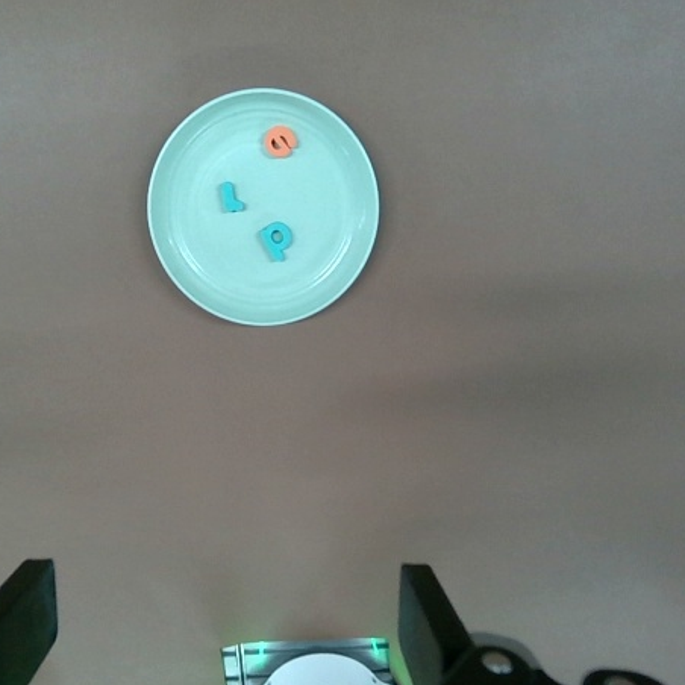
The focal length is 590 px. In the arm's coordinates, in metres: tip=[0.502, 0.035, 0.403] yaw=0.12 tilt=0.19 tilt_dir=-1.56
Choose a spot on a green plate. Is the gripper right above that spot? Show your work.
Green plate: at (317, 285)
Going straight down, the gripper lands at: (263, 300)
Offset right in the image ≈ 0.049 m
Offset up in the image ≈ 0.013 m
Image right, in the arm's axes = (cos(yaw), sin(yaw)) = (cos(0.12), sin(0.12)) = (0.993, 0.120)
Image up, in the arm's axes = (-sin(yaw), cos(yaw)) = (-0.120, 0.993)
Move = offset right × image right + offset up × image up = 0.049 × (0.993, 0.120) + 0.013 × (-0.120, 0.993) = (0.047, 0.019) m
Goal = tip + move = (0.502, 0.035) + (0.047, 0.019) = (0.549, 0.054) m
Length of the move = √(0.047² + 0.019²) = 0.051 m
Lined up (within 0.02 m)? 0.051 ≥ 0.02, so no
